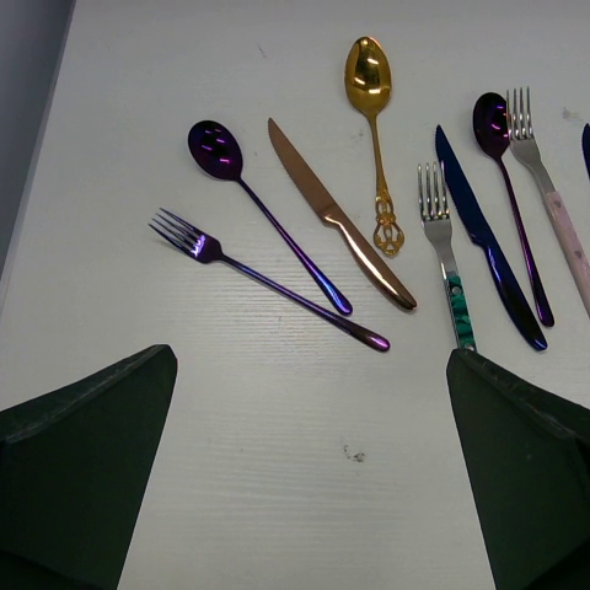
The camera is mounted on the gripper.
Q: Is the copper knife at pixel (315, 193) within the 50 centimetres mark from the gripper's fingertips when measured in a straight line?
A) No
B) Yes
A: B
Q: To put the purple spoon at pixel (214, 146) where the gold spoon at pixel (366, 70) is, should it go right or left in the photo?
A) right
B) left
A: A
Q: Considering only the image, should the dark blue knife at pixel (471, 214) be slid left or right to align with the gripper?
A) left
B) right
A: A
